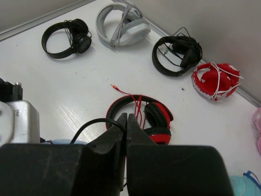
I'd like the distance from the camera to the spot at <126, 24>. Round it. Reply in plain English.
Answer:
That's 21 inches.
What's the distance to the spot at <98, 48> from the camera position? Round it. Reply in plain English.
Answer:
Around 24 inches.
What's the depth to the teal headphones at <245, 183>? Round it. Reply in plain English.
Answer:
That's 15 inches.
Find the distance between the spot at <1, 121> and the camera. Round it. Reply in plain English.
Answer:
Somewhere near 5 inches.
